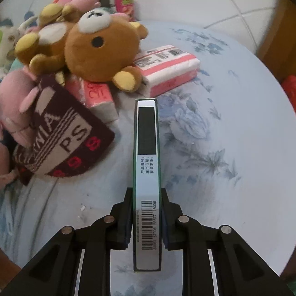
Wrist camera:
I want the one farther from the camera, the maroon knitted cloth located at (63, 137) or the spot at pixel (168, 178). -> spot at pixel (168, 178)
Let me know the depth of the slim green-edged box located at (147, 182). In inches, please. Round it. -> 4
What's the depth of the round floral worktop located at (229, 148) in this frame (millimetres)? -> 199
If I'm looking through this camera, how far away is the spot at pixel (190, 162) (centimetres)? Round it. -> 19
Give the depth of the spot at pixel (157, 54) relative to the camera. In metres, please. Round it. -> 0.21
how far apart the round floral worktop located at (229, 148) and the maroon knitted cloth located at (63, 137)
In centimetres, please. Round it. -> 23
